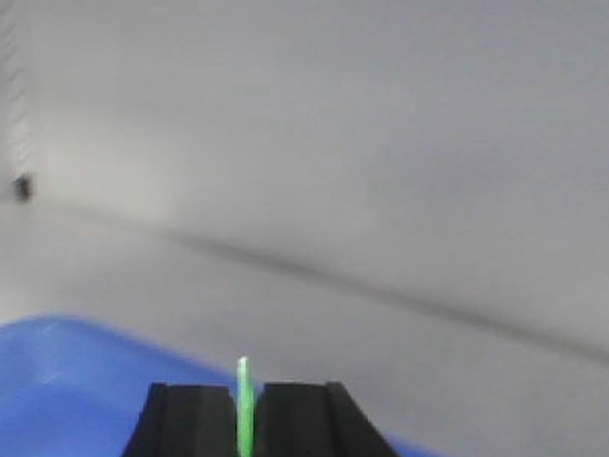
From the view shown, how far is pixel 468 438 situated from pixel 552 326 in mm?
119

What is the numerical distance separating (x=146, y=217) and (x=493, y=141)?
0.30 meters

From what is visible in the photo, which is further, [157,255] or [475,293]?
[157,255]

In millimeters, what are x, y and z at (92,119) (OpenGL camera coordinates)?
(-178, 92, -618)

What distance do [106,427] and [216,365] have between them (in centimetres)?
8.1

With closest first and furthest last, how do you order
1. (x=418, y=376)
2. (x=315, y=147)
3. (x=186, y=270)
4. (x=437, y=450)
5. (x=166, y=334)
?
(x=437, y=450) < (x=418, y=376) < (x=166, y=334) < (x=315, y=147) < (x=186, y=270)

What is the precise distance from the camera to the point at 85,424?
14.19 inches

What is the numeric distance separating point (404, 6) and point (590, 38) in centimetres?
10.5

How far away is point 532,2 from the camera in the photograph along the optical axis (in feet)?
1.35

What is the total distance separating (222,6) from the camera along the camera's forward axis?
518 millimetres

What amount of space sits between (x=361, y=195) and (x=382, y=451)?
16.24 inches

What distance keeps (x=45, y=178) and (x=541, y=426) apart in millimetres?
480

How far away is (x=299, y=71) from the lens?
0.50 metres

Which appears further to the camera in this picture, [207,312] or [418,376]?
[207,312]

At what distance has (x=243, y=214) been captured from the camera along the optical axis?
559 millimetres

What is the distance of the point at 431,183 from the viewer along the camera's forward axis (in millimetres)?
471

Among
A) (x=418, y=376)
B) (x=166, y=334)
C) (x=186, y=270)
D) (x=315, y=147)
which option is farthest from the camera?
(x=186, y=270)

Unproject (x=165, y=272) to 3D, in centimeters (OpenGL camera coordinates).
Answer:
(-10.4, -3.3, -55.2)

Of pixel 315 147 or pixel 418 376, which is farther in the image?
pixel 315 147

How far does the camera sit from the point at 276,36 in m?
0.50

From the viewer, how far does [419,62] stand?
45.5 centimetres

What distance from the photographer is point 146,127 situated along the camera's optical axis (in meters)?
0.59

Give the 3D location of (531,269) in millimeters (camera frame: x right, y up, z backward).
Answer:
(133, -24, -453)
